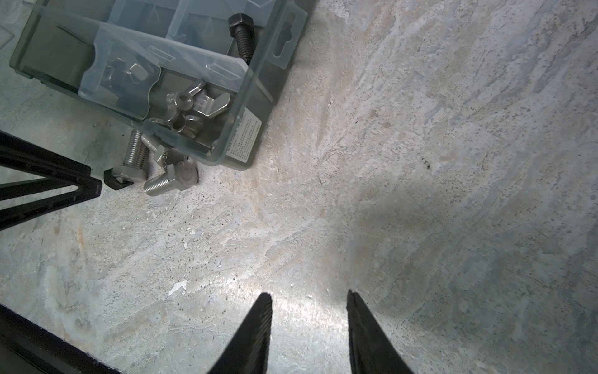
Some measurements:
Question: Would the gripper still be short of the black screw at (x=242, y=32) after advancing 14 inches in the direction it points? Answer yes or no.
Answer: No.

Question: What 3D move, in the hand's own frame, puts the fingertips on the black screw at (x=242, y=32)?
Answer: 0.055 meters left, 0.117 meters up, 0.163 meters forward.

